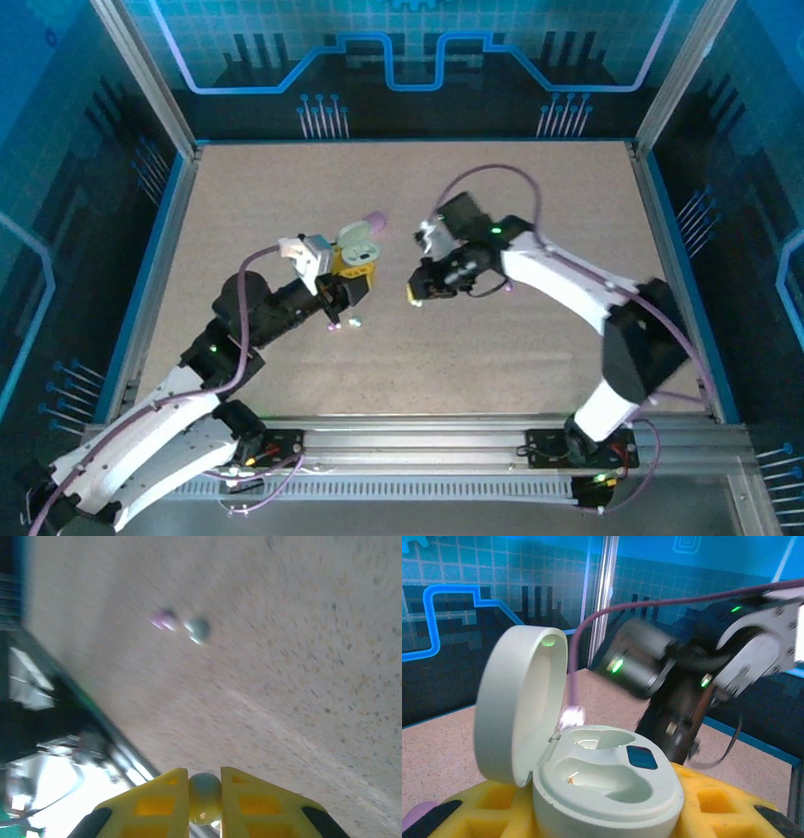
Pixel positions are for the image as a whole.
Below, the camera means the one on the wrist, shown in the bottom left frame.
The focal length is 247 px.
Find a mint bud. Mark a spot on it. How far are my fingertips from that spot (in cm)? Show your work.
Where the fingertips would meet: pixel (205, 780), depth ≈ 9.3 cm
Mint bud: pixel (204, 800), depth ≈ 8.3 cm
Ahead = object depth - fingertip depth = 8.3 - 9.3 = -1.0 cm
Right of the fingertips ≈ 0.0 cm
Down from the fingertips ≈ 0.3 cm
Straight-line distance = √(ahead² + right² + down²) = √((-1.0)² + 0.0² + 0.3²) = 1.0 cm
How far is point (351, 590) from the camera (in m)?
0.161
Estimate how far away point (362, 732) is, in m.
0.171
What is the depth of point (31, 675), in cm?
53.5
